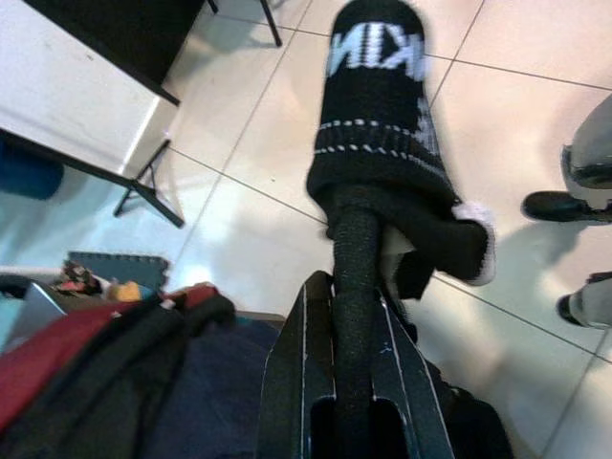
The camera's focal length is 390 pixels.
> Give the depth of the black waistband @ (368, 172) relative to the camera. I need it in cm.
10.2 centimetres
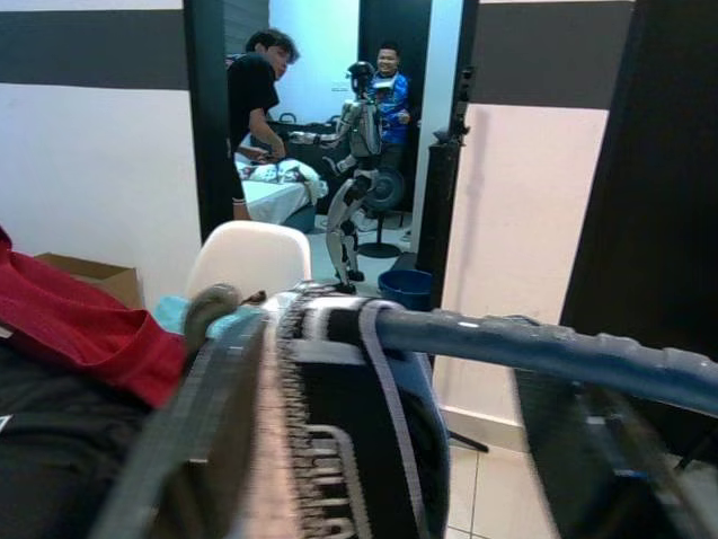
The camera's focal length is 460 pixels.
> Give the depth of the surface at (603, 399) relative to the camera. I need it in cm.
7.3 centimetres
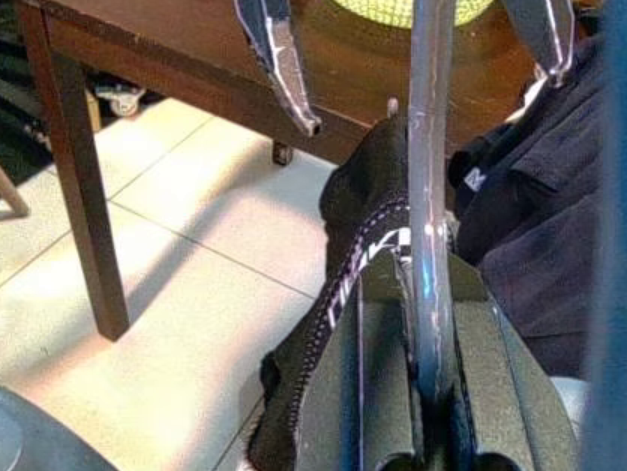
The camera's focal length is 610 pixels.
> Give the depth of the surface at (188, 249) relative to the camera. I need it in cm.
131.1 centimetres
